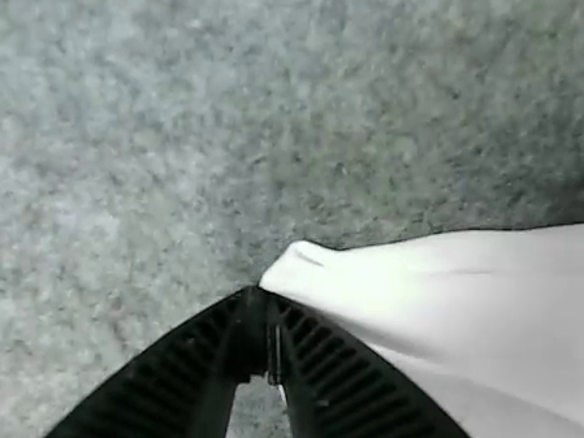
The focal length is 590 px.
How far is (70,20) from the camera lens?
93 mm

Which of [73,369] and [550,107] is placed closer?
[550,107]

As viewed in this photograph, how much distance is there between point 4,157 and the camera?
103 millimetres

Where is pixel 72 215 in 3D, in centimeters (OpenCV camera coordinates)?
(-4.0, -0.1, 10.7)

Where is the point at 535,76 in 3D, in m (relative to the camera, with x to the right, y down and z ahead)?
(0.040, -0.024, 0.097)

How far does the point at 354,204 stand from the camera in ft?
0.351

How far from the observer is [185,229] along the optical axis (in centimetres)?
10.9

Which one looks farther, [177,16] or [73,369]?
[73,369]

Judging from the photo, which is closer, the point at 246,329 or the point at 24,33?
the point at 24,33

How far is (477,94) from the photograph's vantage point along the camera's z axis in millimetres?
99

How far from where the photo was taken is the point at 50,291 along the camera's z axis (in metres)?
0.114

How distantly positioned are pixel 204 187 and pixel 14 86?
0.115 ft

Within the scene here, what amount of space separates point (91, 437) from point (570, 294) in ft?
0.286

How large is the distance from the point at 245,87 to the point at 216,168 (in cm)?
1.5

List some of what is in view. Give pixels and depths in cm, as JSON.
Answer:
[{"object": "white shirt", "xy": [510, 293], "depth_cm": 11.2}]

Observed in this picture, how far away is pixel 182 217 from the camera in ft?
0.354

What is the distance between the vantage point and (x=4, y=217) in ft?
0.352

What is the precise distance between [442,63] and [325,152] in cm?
2.4
